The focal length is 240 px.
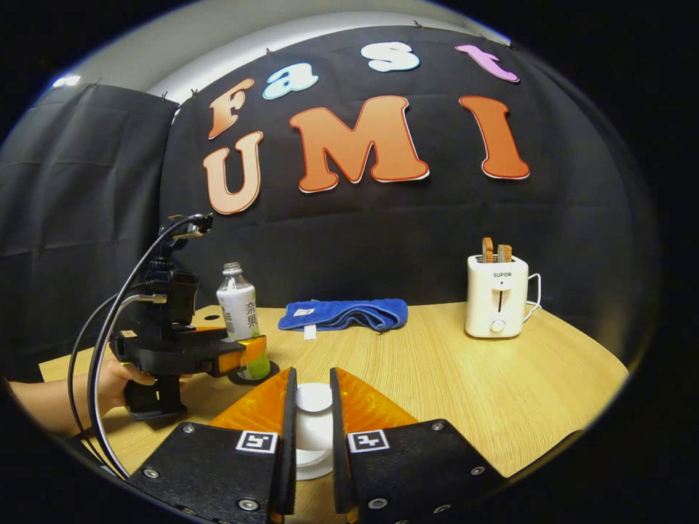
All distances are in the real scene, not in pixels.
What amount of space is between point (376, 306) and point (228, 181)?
0.664 m

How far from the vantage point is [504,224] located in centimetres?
48.5

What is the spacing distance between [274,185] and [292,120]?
259 mm

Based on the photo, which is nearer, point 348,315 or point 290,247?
point 348,315

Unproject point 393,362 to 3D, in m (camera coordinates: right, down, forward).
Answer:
(0.079, 0.187, 0.351)

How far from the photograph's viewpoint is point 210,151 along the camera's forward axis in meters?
0.705

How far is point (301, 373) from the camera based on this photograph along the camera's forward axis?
0.334 meters

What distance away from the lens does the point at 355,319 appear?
0.540 m

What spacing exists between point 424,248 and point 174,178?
106.5 cm

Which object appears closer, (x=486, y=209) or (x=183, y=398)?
(x=183, y=398)

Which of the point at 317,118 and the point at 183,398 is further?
the point at 317,118

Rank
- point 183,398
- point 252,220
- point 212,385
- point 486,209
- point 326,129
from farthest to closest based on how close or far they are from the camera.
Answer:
point 252,220
point 326,129
point 486,209
point 212,385
point 183,398

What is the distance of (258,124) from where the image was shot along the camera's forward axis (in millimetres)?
634

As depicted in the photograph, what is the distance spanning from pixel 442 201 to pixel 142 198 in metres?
1.171

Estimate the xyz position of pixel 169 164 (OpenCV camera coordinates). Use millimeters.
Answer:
(-841, -557, 783)

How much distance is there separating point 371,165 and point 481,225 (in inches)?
12.87

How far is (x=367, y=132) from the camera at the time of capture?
21.48 inches

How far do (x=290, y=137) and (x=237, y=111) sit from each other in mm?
343

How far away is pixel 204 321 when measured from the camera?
24.06 inches

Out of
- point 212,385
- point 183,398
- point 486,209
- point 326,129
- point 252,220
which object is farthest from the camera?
point 252,220

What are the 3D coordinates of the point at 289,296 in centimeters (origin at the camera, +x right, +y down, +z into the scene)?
(-18.7, 12.4, 70.7)

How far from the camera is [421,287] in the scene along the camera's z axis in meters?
0.599

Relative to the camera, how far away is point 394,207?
569 mm
